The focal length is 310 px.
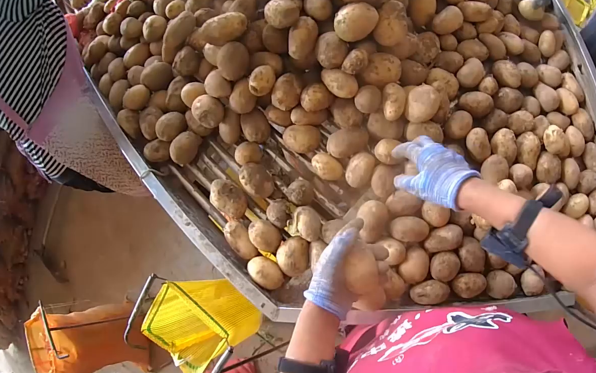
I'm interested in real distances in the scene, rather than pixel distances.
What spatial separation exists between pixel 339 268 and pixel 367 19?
0.37 meters

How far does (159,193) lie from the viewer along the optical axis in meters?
0.56

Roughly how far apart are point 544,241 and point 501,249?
7.9 cm

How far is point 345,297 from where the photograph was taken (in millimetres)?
384

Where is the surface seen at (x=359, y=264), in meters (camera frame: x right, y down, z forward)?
(0.077, 0.099, 0.384)

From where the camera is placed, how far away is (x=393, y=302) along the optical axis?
46.7 cm

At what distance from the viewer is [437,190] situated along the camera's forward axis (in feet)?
1.18

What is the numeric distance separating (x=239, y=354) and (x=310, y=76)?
1294mm

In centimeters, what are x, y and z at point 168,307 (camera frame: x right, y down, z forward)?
(-36.5, 30.5, 74.0)

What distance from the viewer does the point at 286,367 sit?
338 millimetres

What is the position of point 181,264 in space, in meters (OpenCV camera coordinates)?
(-0.640, 0.394, 1.543)

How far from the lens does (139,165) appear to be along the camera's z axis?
0.58 meters

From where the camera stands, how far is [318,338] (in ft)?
1.15

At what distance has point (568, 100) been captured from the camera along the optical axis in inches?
17.47

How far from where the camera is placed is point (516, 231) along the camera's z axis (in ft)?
0.92
